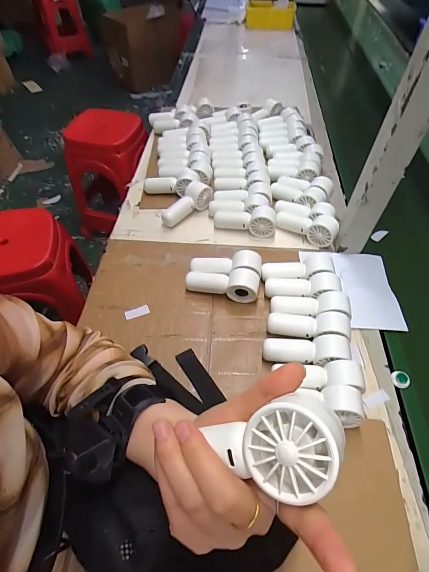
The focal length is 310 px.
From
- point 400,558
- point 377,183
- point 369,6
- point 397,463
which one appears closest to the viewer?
point 400,558

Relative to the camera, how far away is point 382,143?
0.411m

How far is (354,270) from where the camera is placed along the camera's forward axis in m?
0.531

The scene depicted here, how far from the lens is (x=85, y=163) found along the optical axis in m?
1.291

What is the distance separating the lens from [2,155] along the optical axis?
5.601 ft

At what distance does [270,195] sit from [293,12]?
1201 mm

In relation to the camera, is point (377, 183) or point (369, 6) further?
point (369, 6)

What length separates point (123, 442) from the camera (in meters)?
0.255

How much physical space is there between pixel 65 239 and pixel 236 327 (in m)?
0.809

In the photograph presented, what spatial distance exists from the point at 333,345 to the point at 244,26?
1483mm

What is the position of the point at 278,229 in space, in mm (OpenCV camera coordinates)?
(119, -103, 587)

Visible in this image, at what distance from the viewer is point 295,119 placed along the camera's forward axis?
2.514 ft

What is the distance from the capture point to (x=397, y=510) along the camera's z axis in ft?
1.053

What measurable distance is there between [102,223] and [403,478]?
144.5 cm

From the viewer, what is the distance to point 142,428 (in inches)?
10.17

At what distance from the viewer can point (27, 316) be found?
0.292m

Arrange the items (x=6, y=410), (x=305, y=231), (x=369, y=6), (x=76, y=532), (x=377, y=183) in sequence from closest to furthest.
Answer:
(x=6, y=410) → (x=76, y=532) → (x=377, y=183) → (x=305, y=231) → (x=369, y=6)

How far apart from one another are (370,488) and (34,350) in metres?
0.387

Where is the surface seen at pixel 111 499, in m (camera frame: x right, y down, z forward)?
(-0.085, 0.177, 0.253)

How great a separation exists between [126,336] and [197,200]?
0.288 m

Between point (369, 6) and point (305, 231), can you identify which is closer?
point (305, 231)

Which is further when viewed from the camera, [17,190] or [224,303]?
[17,190]

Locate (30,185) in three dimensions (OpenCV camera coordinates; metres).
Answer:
(-0.992, -0.537, 1.762)
